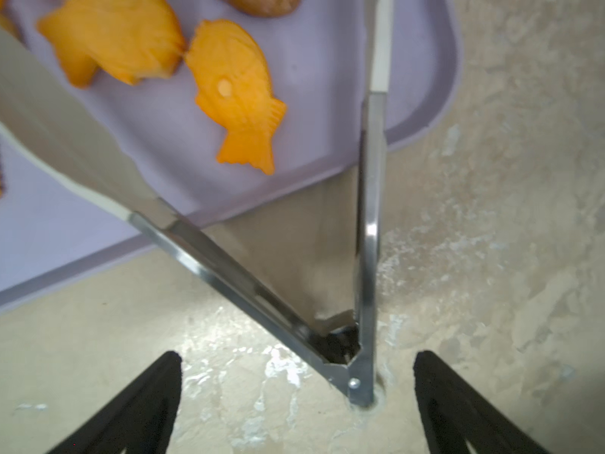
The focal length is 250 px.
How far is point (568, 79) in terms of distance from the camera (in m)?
0.14

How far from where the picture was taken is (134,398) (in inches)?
2.80

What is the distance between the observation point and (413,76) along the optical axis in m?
0.13

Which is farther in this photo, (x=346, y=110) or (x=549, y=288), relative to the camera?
(x=549, y=288)

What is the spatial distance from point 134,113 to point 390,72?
13.1 cm

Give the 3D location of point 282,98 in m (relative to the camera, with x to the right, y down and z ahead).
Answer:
(-0.010, -0.061, 0.129)

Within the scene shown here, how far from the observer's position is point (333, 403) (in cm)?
15.5

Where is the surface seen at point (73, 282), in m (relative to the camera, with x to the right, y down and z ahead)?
(-0.127, 0.029, 0.139)

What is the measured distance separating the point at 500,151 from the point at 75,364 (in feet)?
0.86

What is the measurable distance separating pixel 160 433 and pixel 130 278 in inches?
3.30

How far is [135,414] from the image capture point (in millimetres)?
70

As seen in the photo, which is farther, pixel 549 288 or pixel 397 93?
pixel 549 288

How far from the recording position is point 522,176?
0.464 feet

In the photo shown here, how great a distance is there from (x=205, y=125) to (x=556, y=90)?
0.18 meters

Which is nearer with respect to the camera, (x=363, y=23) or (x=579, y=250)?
(x=363, y=23)

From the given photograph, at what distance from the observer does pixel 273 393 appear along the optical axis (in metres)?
0.15

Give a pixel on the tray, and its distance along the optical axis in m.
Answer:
(313, 78), 0.128 m

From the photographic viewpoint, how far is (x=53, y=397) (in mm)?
148

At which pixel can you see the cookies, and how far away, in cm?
[233, 89], 11.1 cm
